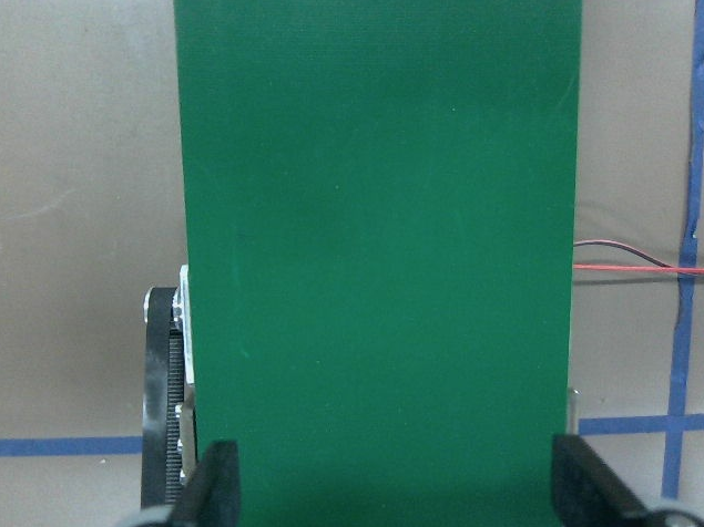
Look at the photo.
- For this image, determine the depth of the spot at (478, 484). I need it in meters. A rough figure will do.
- Around 0.21 m.
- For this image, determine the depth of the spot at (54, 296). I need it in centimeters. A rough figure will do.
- Approximately 27 cm.
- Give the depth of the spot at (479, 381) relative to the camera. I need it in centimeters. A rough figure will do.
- Maybe 20 cm.
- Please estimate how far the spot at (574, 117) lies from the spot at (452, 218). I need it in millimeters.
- Close to 58 mm.
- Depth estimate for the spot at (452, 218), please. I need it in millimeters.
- 194 mm.
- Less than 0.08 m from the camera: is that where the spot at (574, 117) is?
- Nope.
